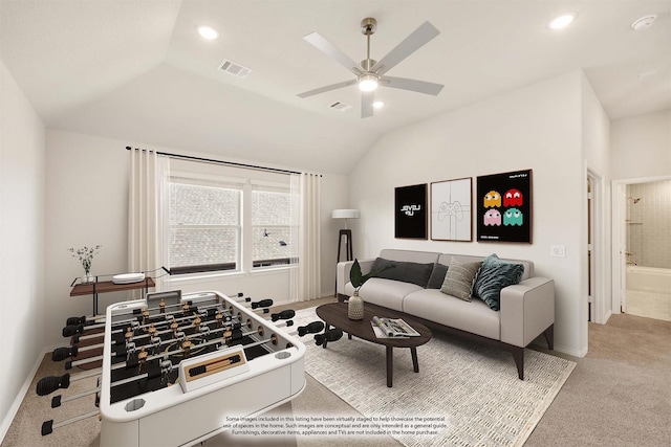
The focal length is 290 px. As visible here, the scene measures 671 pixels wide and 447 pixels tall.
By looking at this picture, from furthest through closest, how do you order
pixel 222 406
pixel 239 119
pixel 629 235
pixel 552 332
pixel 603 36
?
pixel 629 235, pixel 239 119, pixel 552 332, pixel 603 36, pixel 222 406

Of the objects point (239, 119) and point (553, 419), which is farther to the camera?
point (239, 119)

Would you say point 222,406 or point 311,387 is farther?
point 311,387

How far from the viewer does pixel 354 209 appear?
206 inches

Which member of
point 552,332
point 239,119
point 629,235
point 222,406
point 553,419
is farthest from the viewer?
point 629,235

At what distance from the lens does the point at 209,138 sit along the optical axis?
375 centimetres

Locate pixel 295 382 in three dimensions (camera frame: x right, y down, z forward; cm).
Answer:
(-16, 64, 117)

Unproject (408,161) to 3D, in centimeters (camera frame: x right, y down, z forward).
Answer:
(111, -94, 443)

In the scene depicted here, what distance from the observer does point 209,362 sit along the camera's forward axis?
102 cm

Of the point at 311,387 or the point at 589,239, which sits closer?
the point at 311,387

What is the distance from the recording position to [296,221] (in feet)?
15.6

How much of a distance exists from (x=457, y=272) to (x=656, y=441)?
168 cm

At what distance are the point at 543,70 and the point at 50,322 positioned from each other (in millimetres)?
5517

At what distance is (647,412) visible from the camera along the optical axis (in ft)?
6.37

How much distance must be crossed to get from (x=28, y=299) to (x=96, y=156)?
1588 millimetres

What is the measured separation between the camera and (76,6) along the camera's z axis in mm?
1521

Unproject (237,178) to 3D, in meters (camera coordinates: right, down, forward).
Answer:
(-1.42, -0.65, 4.20)

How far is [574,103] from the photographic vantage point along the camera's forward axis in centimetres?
283

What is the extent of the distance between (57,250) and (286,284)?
2777 millimetres

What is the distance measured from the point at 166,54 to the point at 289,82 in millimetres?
1135

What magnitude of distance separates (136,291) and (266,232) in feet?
6.09

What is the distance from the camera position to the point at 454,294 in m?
3.00

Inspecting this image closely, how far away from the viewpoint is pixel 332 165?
16.7ft
